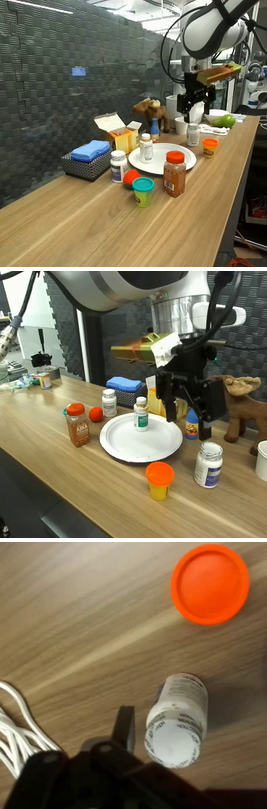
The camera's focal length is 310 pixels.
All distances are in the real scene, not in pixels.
Euclidean distance the spot at (1, 543) to the spot at (248, 681): 0.247 metres
the spot at (112, 563) camera distance: 0.261 metres
depth reading for the spot at (1, 543): 0.280 metres
deeper of the spot at (16, 731) and the spot at (108, 601): The spot at (16, 731)
the spot at (73, 768) observed depth: 0.112 metres
the spot at (124, 590) depth from viewpoint: 0.266 metres
